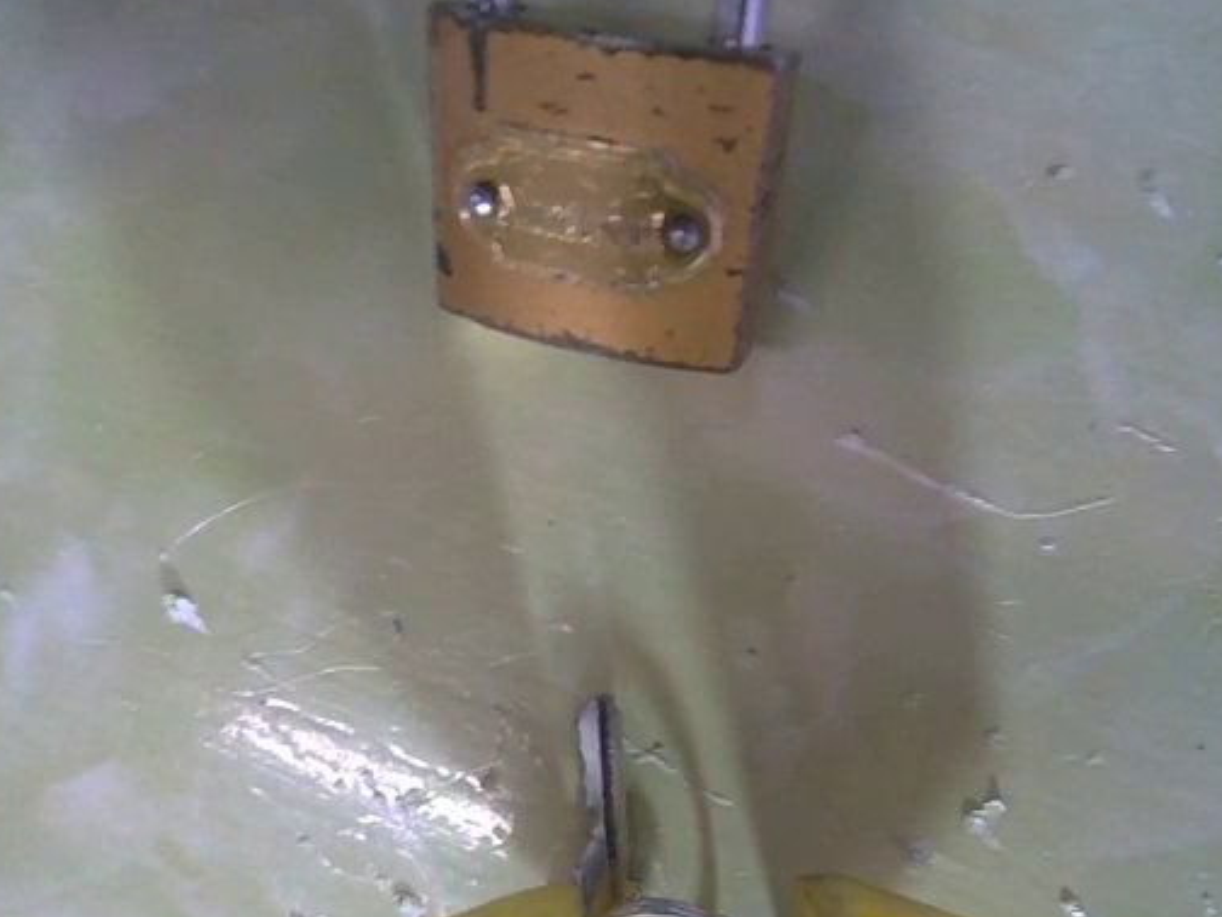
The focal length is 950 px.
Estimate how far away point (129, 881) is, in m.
0.108
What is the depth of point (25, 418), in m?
0.107
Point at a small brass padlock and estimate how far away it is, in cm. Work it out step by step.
Location: (607, 166)
Edge pixels: (613, 35), (613, 355)
Size in pixels = 355 − 35 = 320 px
Physical size ≈ 2.5 cm
Distance = focal length × physical size ÷ size in pixels = 950 × 2.5 ÷ 320 = 7.4 cm
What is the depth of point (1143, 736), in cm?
8.8
